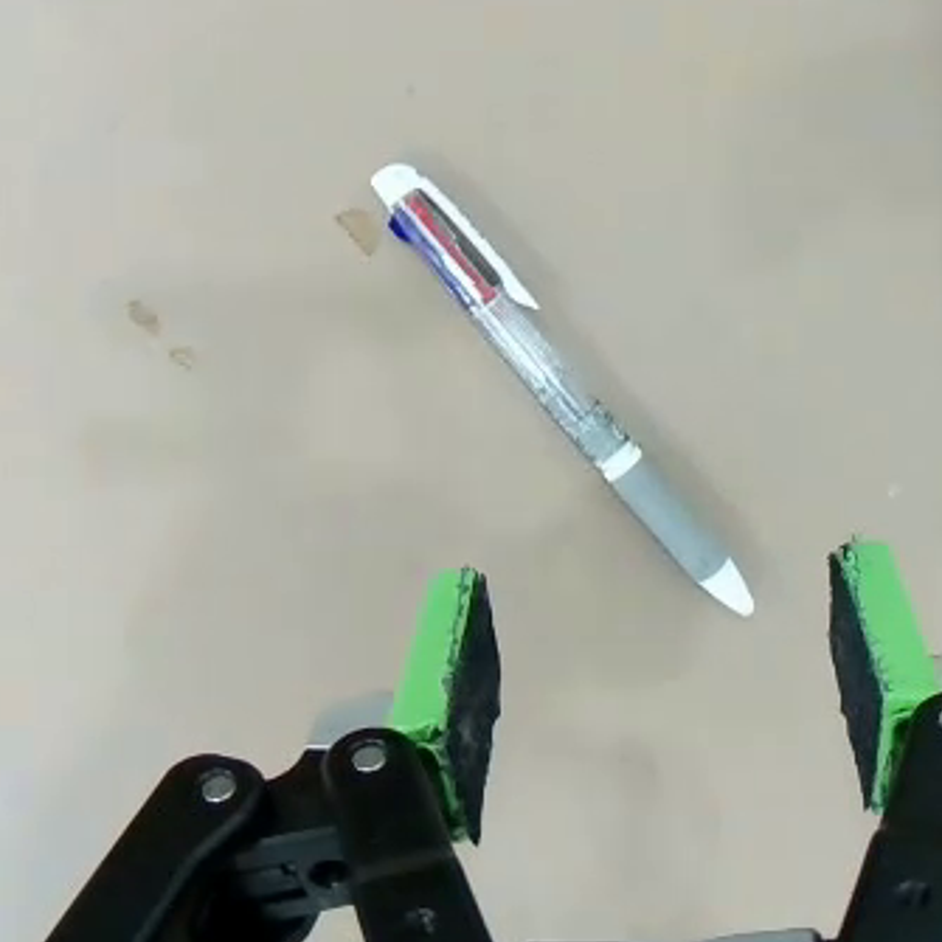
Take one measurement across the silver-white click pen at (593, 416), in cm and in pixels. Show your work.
Physical size ≈ 14.2 cm
Opposite edges: (383, 167), (752, 606)
Size in pixels = √((752 - 383)² + (606 - 167)²) = 573 px
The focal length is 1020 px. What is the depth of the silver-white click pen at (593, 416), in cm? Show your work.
Depth = focal length · physical size / size in pixels = 1020 · 14.2 / 573 = 25.3 cm
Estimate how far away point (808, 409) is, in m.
0.26
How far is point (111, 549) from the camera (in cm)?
23.5
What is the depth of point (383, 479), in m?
0.24
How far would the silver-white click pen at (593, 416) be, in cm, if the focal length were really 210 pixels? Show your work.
Depth = focal length · physical size / size in pixels = 210 · 14.2 / 573 = 5.2 cm
